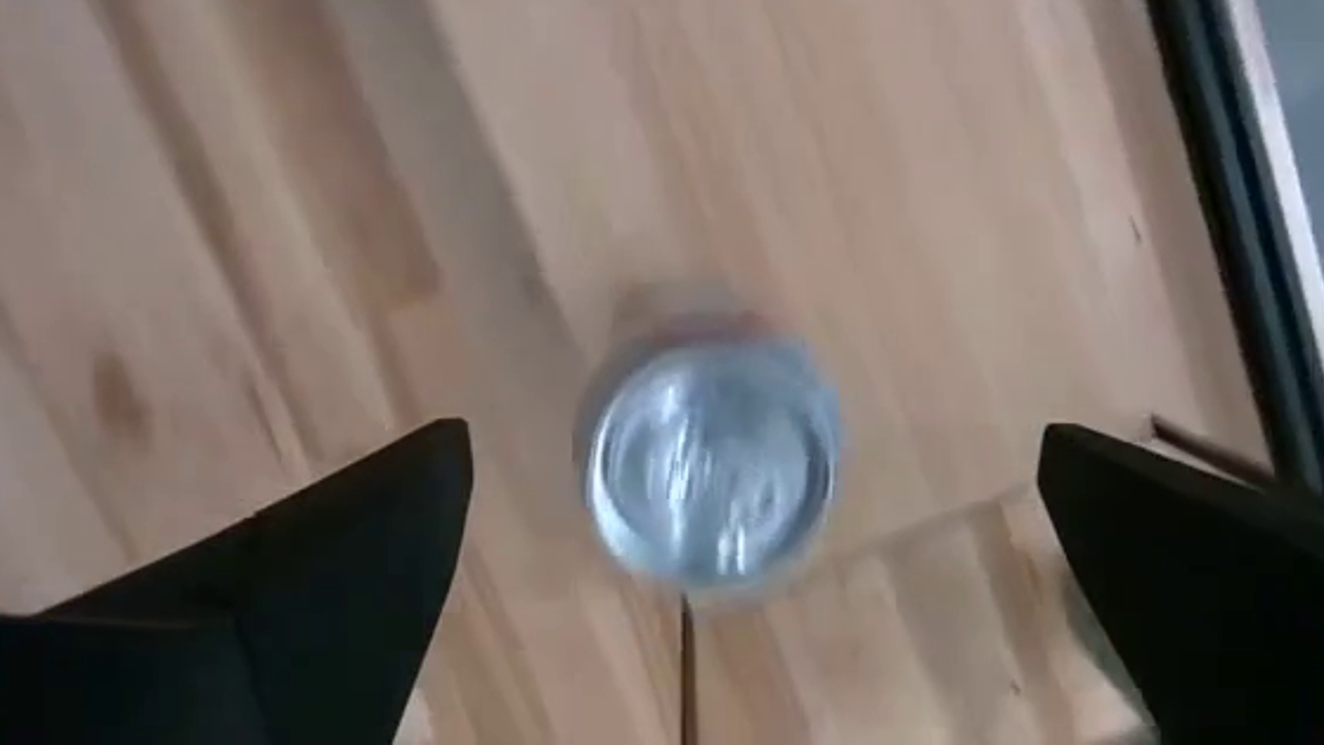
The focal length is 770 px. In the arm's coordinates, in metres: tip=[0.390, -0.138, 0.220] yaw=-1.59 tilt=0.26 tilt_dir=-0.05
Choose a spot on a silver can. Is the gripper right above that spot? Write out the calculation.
Silver can: pixel (712, 469)
Spot straight below the gripper: (749, 377)
Error right in the picture ~ -0.008 m
Error up in the picture ~ -0.020 m
Picture right, in the arm's axes = (cos(yaw), sin(yaw)) = (cos(-1.59), sin(-1.59)) = (-0.019, -1.000)
Picture up, in the arm's axes = (-sin(yaw), cos(yaw)) = (1.000, -0.019)
Move = error right * picture right + error up * picture up = -0.008 * (-0.019, -1.000) + (-0.020) * (1.000, -0.019) = (-0.020, 0.008) m
New position = tip + move = (0.390, -0.138) + (-0.020, 0.008) = (0.370, -0.130) m
Length of the move = sqrt((-0.020)**2 + 0.008**2) = 0.022 m
Lined up (within 0.02 m)? 0.022 >= 0.02, so no
